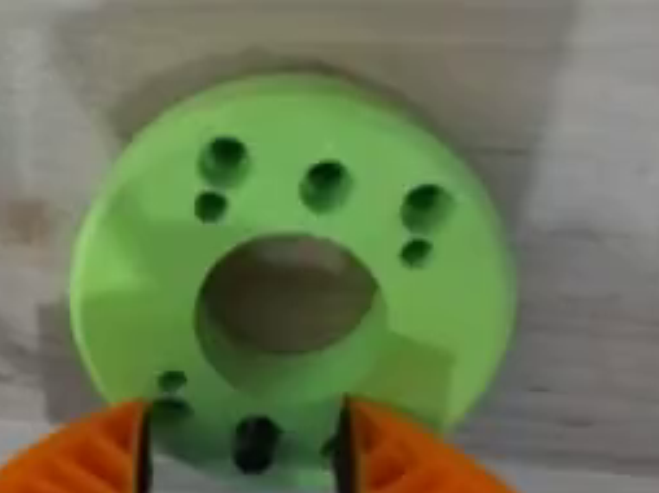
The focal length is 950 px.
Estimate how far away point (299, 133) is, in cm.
17.2
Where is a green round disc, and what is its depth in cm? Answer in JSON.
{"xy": [281, 156], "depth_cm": 17.4}
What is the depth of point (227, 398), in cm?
19.8
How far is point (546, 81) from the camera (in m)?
0.185
